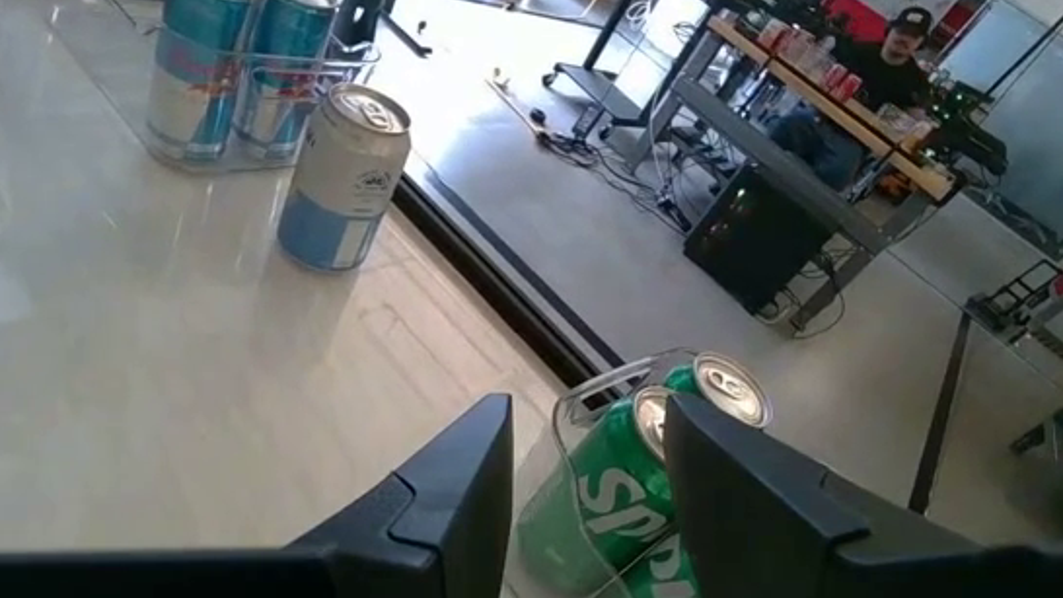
Does a push to the left in the image carry the blue soda can at (185, 88) toward or away from the blue-and-white can at (355, 147)?
Away from.
If I tell someone standing where the camera is to look left of the blue-and-white can at (355, 147) to find the blue soda can at (185, 88), is that correct advice?
Yes.
